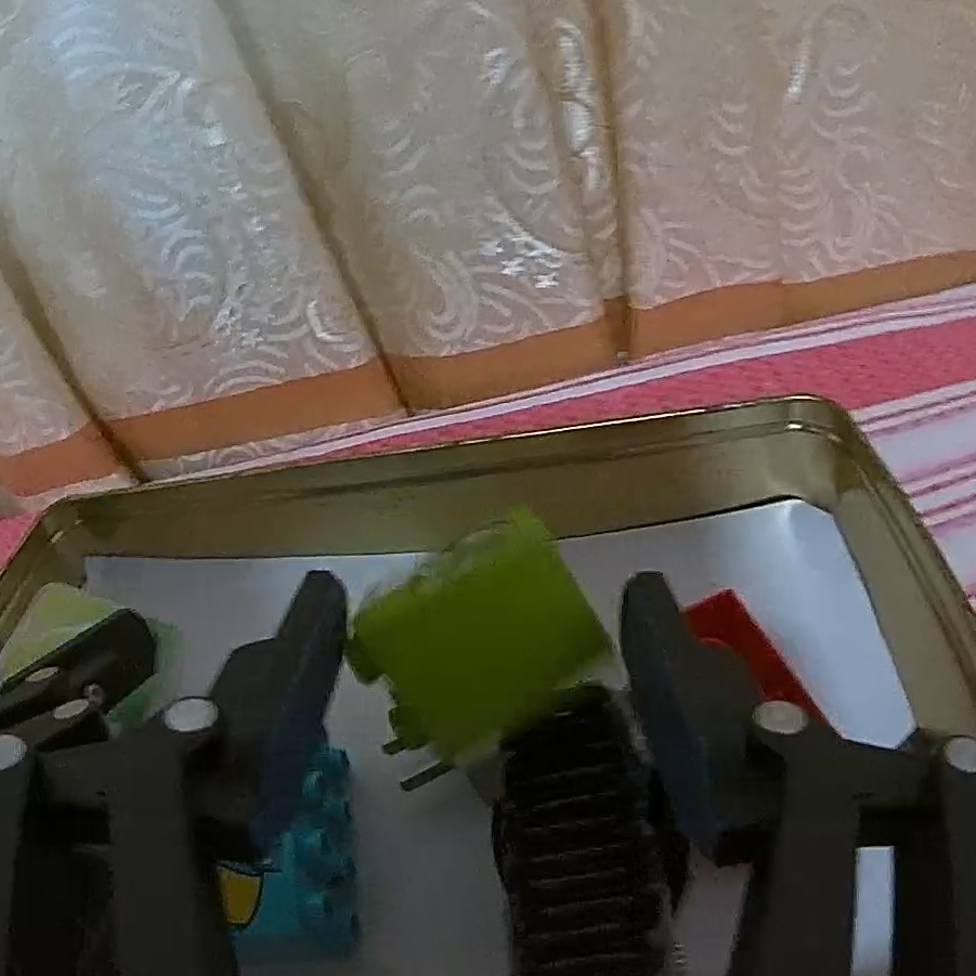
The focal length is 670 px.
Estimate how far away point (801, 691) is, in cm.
12.8
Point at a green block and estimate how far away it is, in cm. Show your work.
Pixel: (475, 643)
Edges: (392, 698), (575, 581)
Span in pixels = √((575 − 392)² + (698 − 581)²) = 217 px
Actual span ≈ 3.5 cm
Distance = focal length × actual span ÷ span in pixels = 670 × 3.5 ÷ 217 = 10.8 cm
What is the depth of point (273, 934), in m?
0.10
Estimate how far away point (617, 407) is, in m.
0.29
